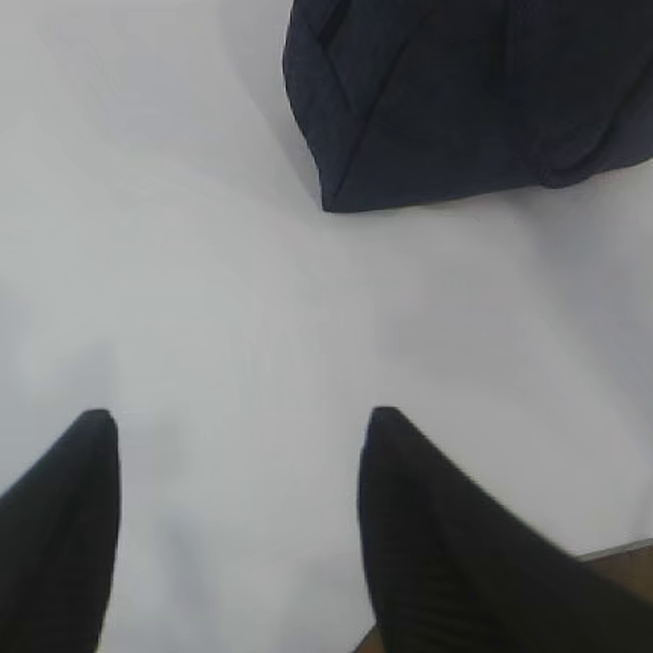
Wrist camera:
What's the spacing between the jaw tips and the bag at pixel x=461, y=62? 9.2 inches.
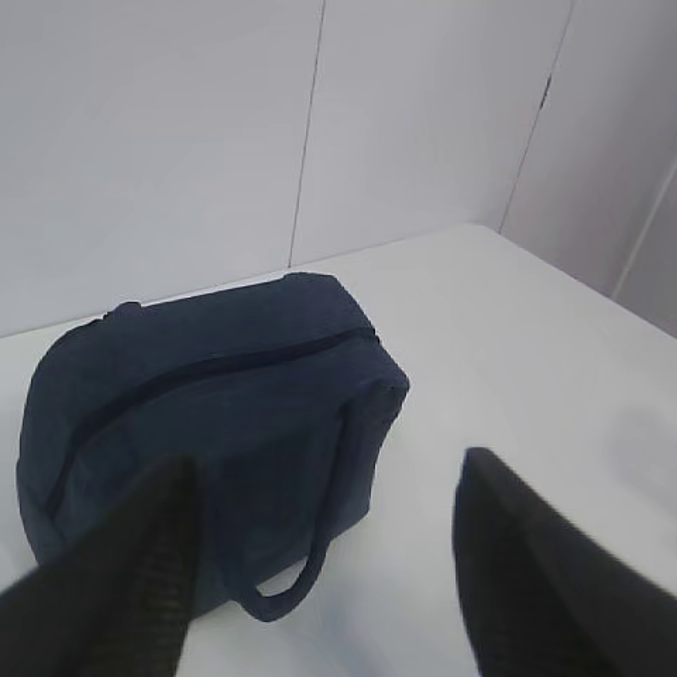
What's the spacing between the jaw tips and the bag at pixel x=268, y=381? 8.5 inches.
